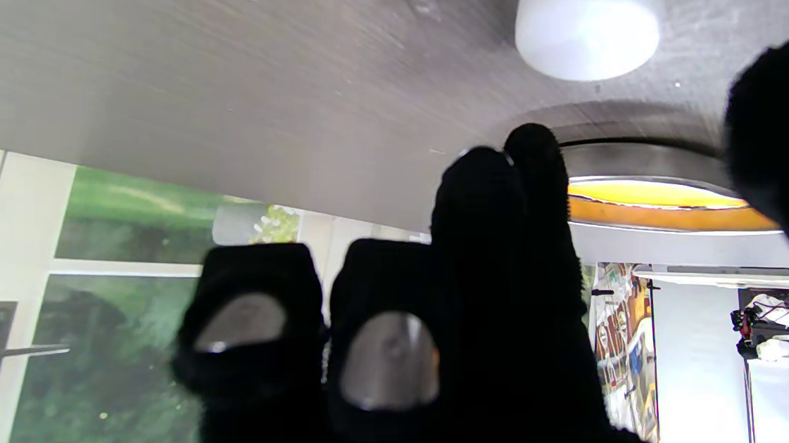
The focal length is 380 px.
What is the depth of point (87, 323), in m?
0.330
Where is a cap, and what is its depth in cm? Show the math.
Position in the image: (590, 12)
Endpoints: (516, 13), (665, 13)
Apparent span = 665 − 516 = 149 px
Physical span ≈ 3.0 cm
Depth = focal length × physical span ÷ apparent span = 380 × 3.0 ÷ 149 = 7.7 cm
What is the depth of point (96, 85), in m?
0.160
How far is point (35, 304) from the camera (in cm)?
30.5
